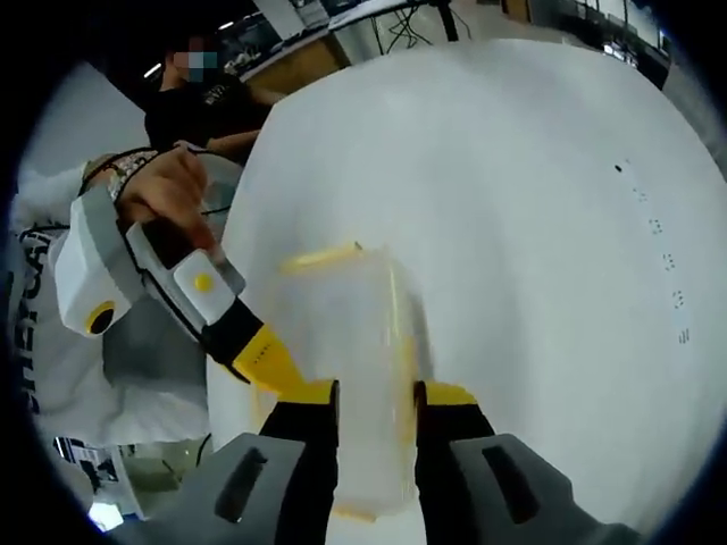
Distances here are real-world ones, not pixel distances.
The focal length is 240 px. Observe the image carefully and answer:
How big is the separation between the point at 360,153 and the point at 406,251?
0.534ft

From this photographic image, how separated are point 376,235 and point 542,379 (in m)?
0.204

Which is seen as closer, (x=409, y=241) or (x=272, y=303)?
(x=409, y=241)

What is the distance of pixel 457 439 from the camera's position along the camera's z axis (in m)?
0.059

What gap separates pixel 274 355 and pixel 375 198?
204mm

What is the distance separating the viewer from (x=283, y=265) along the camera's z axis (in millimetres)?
273

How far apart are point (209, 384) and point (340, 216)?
11.89 inches

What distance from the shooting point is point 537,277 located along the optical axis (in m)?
0.170

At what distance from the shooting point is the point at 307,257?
26.1cm

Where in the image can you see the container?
(341,363)

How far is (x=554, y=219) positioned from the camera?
0.176 meters

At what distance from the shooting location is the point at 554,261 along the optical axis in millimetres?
167

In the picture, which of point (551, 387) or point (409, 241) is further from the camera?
point (409, 241)

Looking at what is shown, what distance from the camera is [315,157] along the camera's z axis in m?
0.326

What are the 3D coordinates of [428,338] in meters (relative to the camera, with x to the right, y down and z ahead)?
(0.046, 0.052, 0.190)

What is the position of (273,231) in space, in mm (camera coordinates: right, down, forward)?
(-135, -61, 303)

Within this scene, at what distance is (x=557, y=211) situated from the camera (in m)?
0.177

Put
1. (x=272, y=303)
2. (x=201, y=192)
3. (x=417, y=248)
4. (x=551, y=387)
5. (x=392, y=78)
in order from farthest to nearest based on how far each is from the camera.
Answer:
(x=392, y=78), (x=272, y=303), (x=417, y=248), (x=551, y=387), (x=201, y=192)
